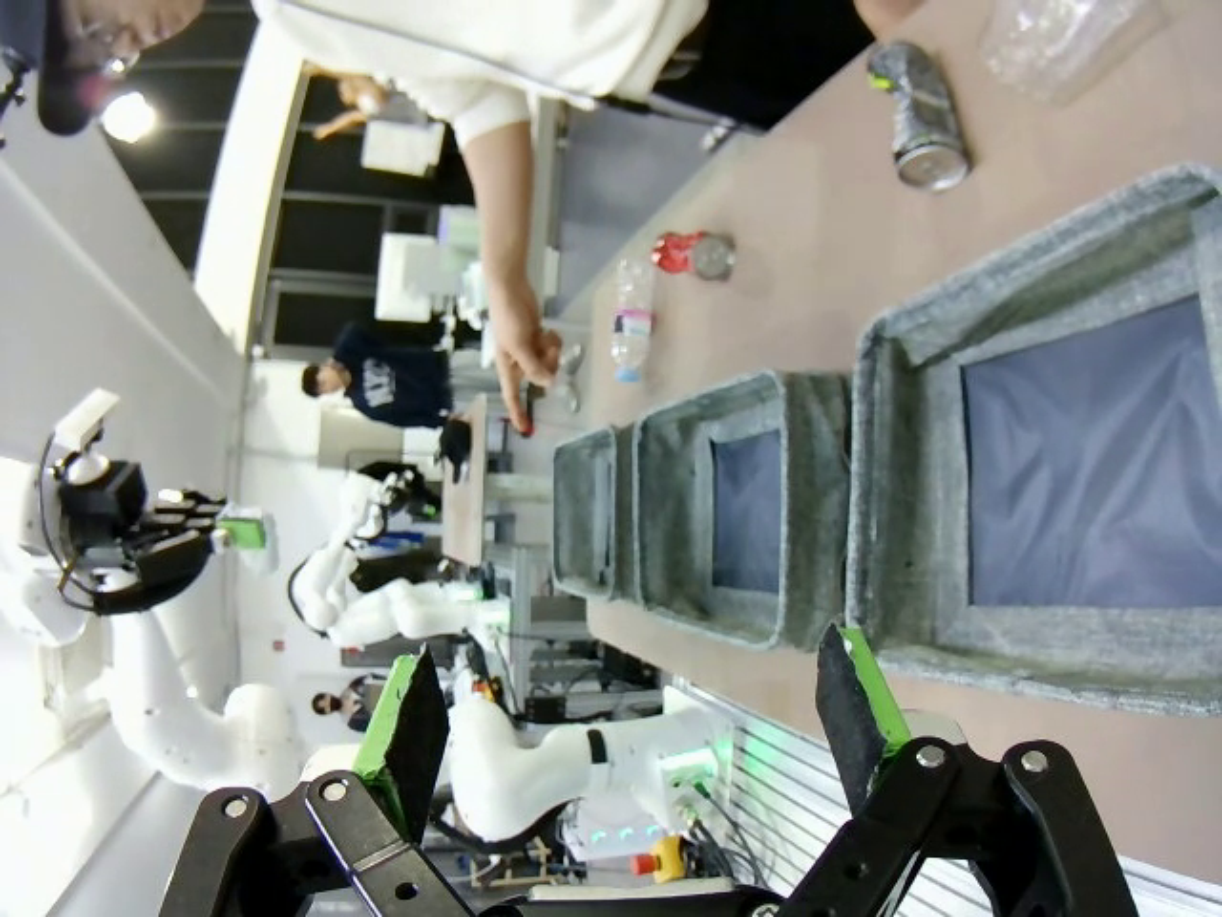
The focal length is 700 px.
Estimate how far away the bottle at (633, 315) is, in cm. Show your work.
Real size: about 17.2 cm
Edges: (629, 381), (637, 259)
Apparent size = sqrt((637 - 629)^2 + (381 - 259)^2) = 122 px
Distance from the camera = focal length * real size / apparent size = 700 * 17.2 / 122 = 98.7 cm
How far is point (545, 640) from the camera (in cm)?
237.0
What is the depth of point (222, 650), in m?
4.76
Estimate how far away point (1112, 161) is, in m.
0.30
